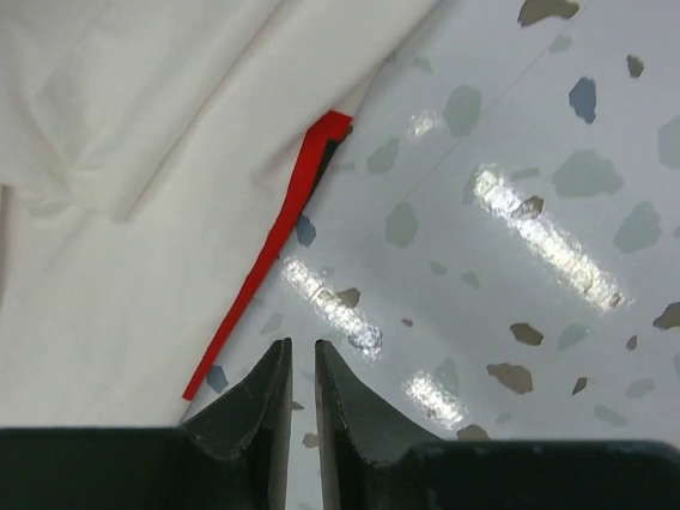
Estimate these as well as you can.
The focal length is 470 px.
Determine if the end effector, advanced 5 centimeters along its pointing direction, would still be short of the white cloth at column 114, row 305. yes
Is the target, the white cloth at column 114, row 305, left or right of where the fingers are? left
